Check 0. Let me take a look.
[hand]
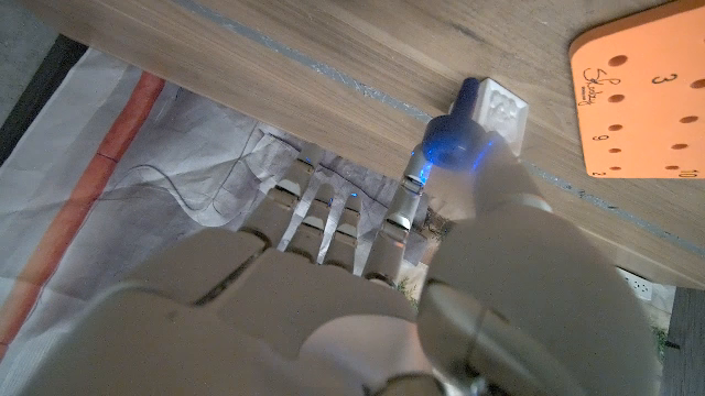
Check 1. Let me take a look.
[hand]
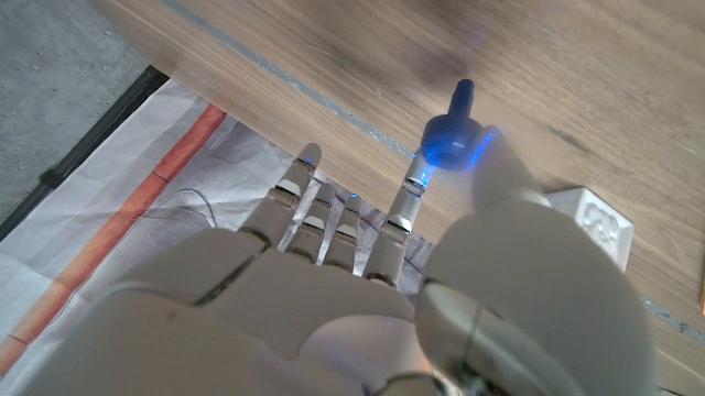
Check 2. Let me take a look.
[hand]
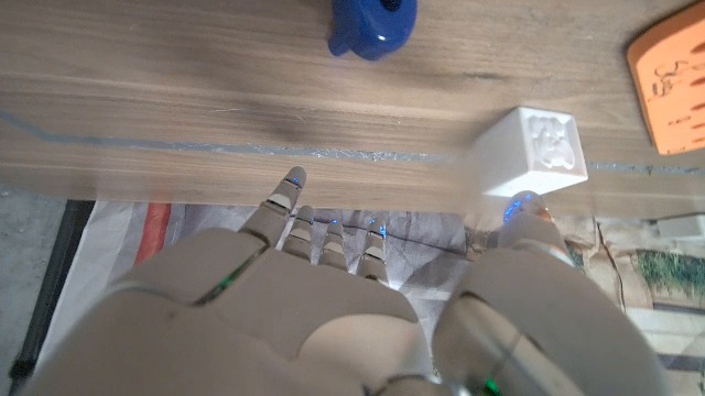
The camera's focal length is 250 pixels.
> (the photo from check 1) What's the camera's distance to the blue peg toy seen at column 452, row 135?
4.9 inches.
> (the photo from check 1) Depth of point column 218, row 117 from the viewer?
20.0 inches.
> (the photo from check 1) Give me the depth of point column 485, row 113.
6.8 inches.
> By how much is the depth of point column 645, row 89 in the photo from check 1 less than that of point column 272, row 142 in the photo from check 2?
5.0 inches.
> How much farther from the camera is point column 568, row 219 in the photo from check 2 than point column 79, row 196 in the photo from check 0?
5.6 inches.
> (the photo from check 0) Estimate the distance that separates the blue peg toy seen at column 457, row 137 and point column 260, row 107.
16.1 inches.
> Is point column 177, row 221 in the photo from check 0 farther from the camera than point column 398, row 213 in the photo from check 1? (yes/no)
Yes.
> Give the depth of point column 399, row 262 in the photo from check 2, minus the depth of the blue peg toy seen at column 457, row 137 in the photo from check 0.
15.5 inches.
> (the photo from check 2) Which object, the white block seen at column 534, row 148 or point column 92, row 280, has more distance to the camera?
Point column 92, row 280.
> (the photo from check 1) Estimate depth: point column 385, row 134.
10.3 inches.
